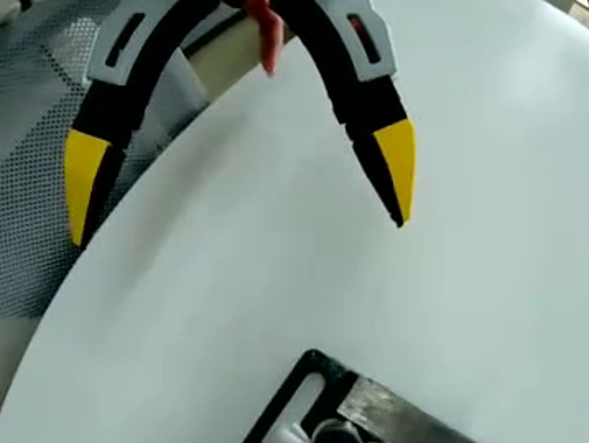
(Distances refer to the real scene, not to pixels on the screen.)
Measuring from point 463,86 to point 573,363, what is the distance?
252mm

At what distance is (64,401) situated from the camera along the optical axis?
7.10 inches

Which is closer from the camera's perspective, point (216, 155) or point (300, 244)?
point (300, 244)

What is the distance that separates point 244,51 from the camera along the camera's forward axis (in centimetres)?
142.4

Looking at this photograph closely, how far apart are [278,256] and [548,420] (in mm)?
209

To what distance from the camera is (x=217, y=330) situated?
19.7 centimetres

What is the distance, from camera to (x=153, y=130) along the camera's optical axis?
273 millimetres

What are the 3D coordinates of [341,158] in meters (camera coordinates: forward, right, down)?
(0.247, 0.033, -0.045)

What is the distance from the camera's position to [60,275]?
10.15 inches

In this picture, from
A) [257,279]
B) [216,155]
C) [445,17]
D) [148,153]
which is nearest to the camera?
[257,279]

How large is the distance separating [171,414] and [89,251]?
133 mm

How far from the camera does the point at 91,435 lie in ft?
0.556

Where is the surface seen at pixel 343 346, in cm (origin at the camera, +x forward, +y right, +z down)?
(18.8, 2.7, 7.1)

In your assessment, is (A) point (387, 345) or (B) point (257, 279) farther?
(B) point (257, 279)

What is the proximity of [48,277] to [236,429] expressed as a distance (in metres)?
0.215

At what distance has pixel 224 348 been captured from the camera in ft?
0.629

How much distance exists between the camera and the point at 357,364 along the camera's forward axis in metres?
0.183

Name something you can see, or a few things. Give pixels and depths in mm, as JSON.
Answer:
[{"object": "dark rubber stopper", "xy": [338, 442], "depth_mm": 107}]
